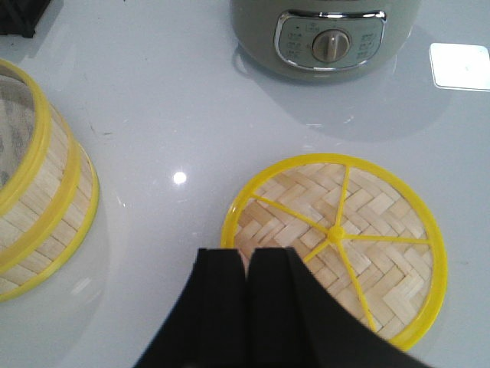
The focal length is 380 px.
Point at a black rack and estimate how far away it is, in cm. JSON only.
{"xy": [19, 14], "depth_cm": 54.1}
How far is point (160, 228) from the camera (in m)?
0.413
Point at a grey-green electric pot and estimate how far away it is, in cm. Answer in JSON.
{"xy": [310, 40], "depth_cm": 42.2}
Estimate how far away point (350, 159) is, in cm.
43.0
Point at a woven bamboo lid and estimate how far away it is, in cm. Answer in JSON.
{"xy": [361, 230], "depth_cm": 36.8}
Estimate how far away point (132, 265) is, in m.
0.393
